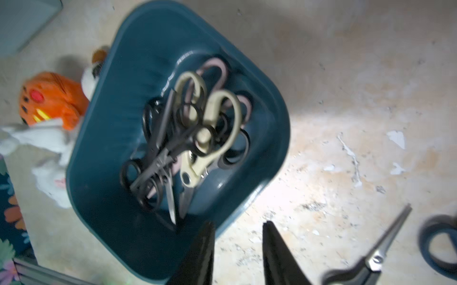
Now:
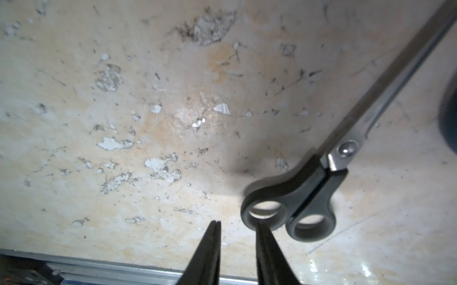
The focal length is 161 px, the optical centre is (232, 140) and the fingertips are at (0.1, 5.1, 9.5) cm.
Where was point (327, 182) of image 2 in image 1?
[370, 277]
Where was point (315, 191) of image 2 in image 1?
[364, 282]
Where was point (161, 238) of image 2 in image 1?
out of view
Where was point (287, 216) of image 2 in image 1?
out of view
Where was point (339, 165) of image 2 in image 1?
[375, 267]
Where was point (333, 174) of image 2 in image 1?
[373, 272]
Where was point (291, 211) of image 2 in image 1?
out of view
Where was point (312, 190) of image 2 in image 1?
[363, 280]
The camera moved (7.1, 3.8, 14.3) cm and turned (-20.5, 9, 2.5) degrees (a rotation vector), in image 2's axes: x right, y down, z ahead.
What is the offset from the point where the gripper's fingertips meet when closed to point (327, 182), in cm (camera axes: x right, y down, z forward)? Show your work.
In image 1: (370, 277)
Lens distortion: small, but non-square pixels can throw off triangulation
Estimated depth ~ 8.5 cm
Right of the camera = (x - centre x) * depth / focal length = (327 - 232) * 8.5 / 161 = 5.0 cm
Down from the camera = (y - centre y) * depth / focal length = (182 - 140) * 8.5 / 161 = 2.2 cm
Offset = (right, down, depth) - fingertips = (5.0, 2.2, 8.5) - (0.1, 5.1, 9.5) = (4.9, -2.9, -1.0) cm
Between the fingers? no
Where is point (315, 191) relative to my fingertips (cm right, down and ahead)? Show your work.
In image 1: (364, 282)
Lens distortion: small
Without the rotation = (364, 282) rotated by (20.5, -9, -2.5) degrees = (311, 190)
Disparity in x = 311 - 315 = -4 px, too small to triangulate
Estimated depth ~ 9.0 cm
Right of the camera ~ 4.7 cm
Down from the camera ~ 2.7 cm
Offset = (right, down, depth) - fingertips = (4.7, 2.7, 9.0) - (0.1, 5.1, 9.5) = (4.6, -2.4, -0.5) cm
Between the fingers? no
